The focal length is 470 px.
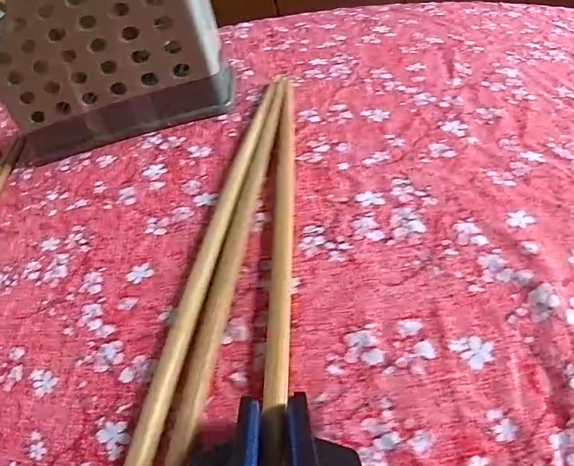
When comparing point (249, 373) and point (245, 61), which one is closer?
point (249, 373)

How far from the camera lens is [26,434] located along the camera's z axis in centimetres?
13.4

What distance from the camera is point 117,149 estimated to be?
25.1 cm

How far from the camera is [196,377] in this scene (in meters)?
0.14

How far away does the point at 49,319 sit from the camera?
16.9 cm

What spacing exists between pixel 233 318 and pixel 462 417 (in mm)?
80

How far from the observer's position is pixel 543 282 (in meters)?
0.14

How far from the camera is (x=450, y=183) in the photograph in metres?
0.18

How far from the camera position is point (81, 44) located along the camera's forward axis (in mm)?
213

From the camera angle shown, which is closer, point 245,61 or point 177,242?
point 177,242

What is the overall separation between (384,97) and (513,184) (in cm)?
8.8

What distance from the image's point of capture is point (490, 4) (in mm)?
325

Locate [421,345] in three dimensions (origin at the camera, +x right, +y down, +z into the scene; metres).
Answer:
(0.041, 0.033, 0.134)

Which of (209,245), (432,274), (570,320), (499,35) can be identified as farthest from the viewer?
(499,35)

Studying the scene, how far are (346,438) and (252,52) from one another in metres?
0.26

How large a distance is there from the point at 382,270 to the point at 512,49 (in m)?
0.21

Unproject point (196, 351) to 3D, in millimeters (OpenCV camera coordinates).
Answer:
(-29, 38, 144)

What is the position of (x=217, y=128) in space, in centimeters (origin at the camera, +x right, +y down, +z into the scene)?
(-3.6, -5.6, 24.3)

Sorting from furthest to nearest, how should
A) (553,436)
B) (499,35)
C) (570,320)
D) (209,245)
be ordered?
(499,35) > (209,245) > (570,320) > (553,436)

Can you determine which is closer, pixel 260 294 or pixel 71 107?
pixel 260 294

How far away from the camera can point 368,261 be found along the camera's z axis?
160mm

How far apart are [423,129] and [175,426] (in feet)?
0.55

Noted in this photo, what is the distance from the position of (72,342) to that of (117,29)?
15.3 centimetres
